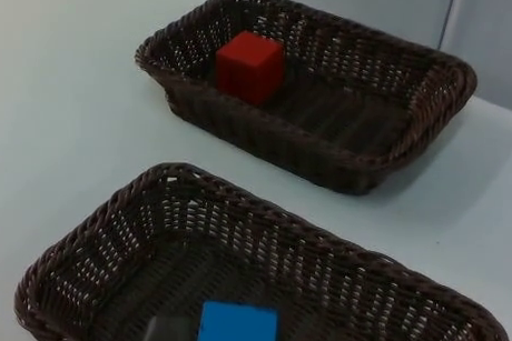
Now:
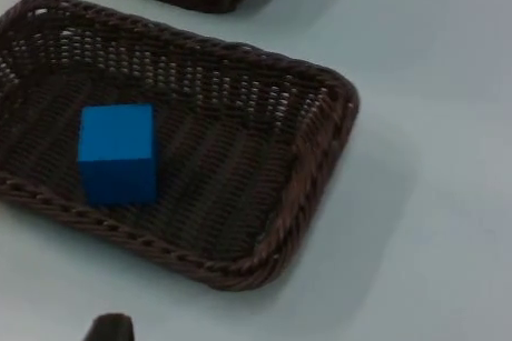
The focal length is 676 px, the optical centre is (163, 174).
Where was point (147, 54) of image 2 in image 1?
[274, 242]
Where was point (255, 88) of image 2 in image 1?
[389, 303]
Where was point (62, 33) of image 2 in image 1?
[189, 203]
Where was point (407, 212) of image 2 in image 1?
out of view
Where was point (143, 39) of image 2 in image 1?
[272, 226]
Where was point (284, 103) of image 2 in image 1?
[420, 327]
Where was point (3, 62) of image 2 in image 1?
[128, 227]
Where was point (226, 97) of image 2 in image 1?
[355, 305]
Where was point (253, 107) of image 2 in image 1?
[384, 322]
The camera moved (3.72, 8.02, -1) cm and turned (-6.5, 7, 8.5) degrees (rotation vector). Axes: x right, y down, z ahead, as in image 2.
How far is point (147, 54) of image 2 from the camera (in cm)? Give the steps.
Same point in image 1: (274, 242)
Lens distortion: small
With the camera's turn undone = (274, 242) rotated by (6.5, -7, -8.5) degrees = (193, 154)
Disparity in y = 154 - 54 = 100 px
Pixels from centre = 154 - 174 = -20 px
Depth = (focal length * move down - pixels from centre * move ahead) / disparity = (676 * 8.02 - (-20) * (-1)) / 100 = (5421.52 - 20) / 100 = 5401.52 / 100 = 54.0 cm
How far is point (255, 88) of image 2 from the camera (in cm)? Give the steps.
Same point in image 1: (389, 303)
Lens distortion: small
With the camera's turn undone = (389, 303) rotated by (6.5, -7, -8.5) degrees = (309, 195)
Disparity in y = 195 - 88 = 107 px
Pixels from centre = 195 - 174 = 21 px
Depth = (focal length * move down - pixels from centre * move ahead) / disparity = (676 * 8.02 - 21 * (-1)) / 107 = (5421.52 - (-21)) / 107 = 5442.52 / 107 = 50.9 cm
